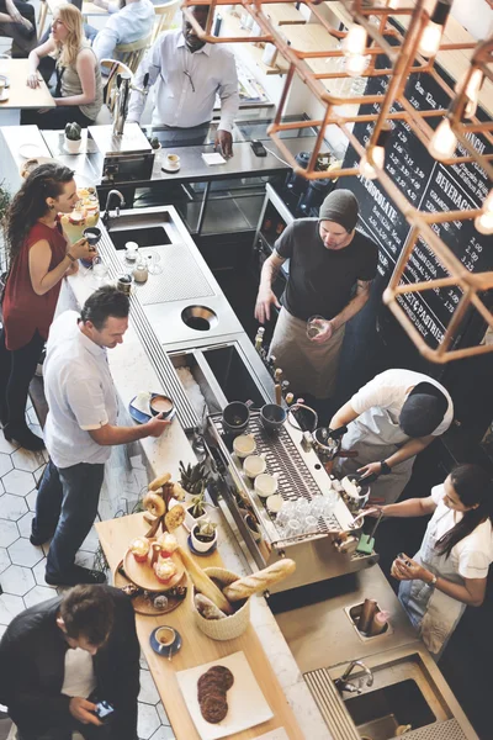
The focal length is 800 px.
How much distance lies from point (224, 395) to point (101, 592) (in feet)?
6.66

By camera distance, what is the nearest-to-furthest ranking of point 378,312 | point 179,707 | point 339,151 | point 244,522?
point 179,707
point 244,522
point 378,312
point 339,151

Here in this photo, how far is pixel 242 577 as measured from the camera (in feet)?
10.2

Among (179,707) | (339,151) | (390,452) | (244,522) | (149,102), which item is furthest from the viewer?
(149,102)

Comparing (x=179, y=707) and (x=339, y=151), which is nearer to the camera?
(x=179, y=707)

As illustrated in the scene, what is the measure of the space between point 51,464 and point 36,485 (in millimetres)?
749

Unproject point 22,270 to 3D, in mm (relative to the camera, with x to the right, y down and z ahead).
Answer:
(-1169, -518, 4172)

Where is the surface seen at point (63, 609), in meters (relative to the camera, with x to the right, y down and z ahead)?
(-0.60, 0.78, 2.60)

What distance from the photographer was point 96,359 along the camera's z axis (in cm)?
347

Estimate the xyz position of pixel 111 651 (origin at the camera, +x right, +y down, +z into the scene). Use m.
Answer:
(-0.46, 0.97, 2.74)

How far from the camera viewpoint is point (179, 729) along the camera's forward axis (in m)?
2.81

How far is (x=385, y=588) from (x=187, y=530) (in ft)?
3.08

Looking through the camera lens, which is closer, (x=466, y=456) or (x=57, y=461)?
(x=57, y=461)

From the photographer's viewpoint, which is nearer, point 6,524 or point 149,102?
point 6,524

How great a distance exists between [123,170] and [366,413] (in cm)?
248

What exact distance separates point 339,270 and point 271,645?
7.27 feet

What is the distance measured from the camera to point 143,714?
387 centimetres

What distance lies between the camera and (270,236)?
241 inches

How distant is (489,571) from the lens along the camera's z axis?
4551mm

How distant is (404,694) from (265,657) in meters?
0.74

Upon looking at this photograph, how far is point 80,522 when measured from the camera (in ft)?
12.9

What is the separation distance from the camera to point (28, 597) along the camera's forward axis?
413 cm

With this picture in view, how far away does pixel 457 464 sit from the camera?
4523 mm
